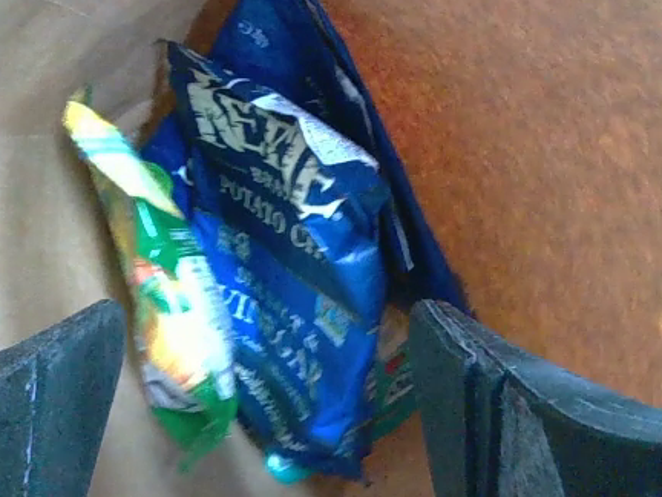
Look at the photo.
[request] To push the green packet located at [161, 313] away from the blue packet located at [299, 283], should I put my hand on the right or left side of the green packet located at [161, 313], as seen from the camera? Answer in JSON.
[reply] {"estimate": "right"}
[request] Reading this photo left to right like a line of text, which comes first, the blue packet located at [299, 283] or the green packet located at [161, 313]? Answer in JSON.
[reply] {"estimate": "the green packet"}
